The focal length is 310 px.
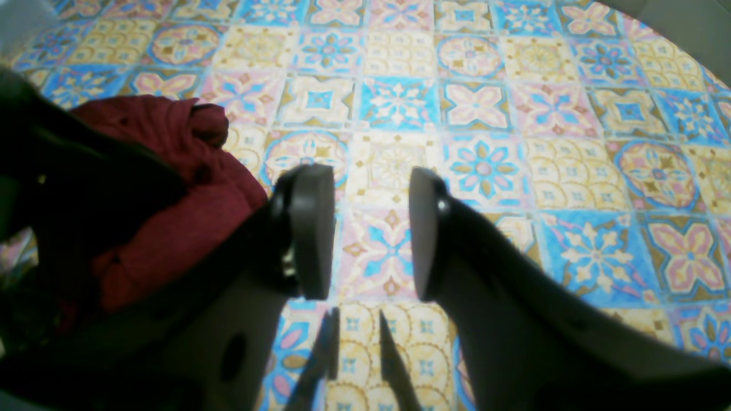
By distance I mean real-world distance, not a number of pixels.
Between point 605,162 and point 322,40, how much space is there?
35.1cm

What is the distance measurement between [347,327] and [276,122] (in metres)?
0.217

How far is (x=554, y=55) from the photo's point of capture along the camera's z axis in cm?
39.9

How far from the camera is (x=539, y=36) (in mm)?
415

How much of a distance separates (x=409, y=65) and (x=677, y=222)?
1.039 ft

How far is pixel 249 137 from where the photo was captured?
31.8 cm

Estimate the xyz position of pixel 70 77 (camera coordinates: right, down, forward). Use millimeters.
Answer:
(-333, -145, 348)

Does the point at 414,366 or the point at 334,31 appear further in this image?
the point at 334,31

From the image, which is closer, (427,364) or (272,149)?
(427,364)

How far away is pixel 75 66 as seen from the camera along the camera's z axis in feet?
1.172

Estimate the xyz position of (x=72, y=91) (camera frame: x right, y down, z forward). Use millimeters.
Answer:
(-322, -126, 339)

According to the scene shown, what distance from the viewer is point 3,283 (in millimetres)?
243

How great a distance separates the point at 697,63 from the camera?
1.323 ft

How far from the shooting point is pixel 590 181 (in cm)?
30.9

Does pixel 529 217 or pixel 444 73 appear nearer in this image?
pixel 529 217

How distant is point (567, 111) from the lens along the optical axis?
35.3 centimetres

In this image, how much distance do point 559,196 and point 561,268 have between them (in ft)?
0.241
